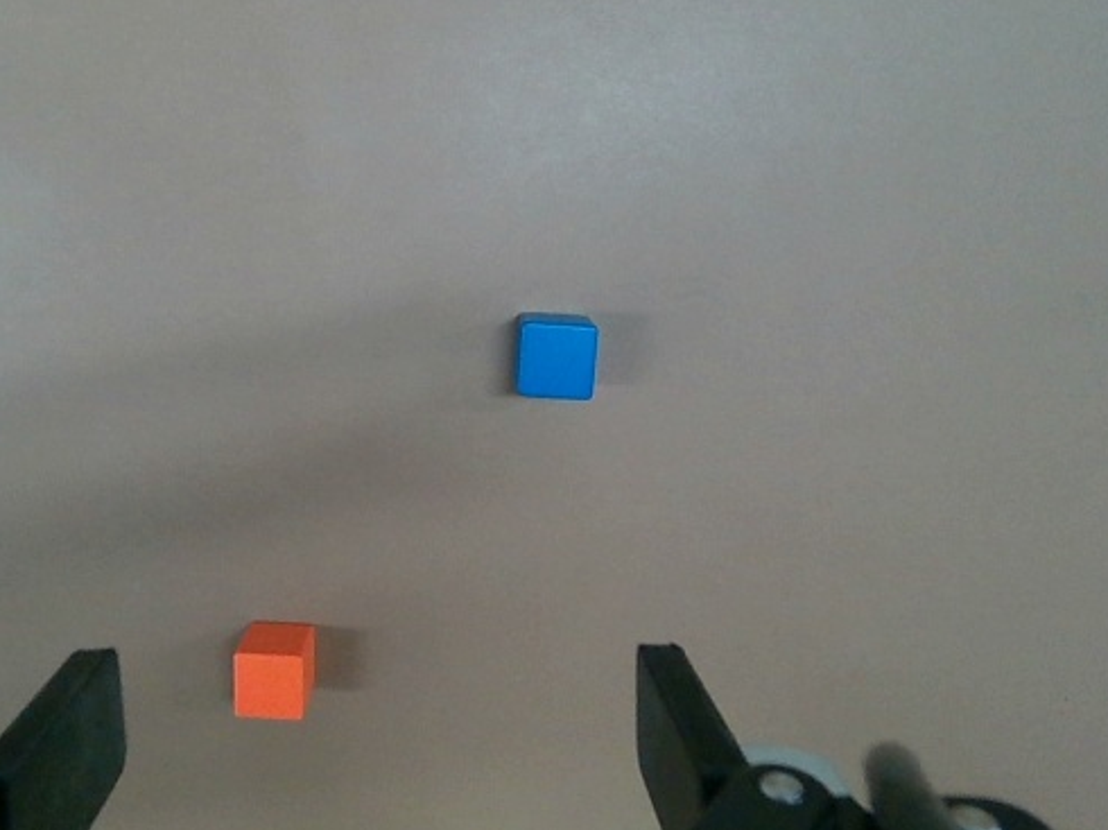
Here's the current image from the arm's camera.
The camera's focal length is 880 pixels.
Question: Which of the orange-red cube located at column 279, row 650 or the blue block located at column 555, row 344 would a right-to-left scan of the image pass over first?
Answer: the blue block

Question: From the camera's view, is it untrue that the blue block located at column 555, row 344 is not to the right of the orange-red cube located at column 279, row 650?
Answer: yes

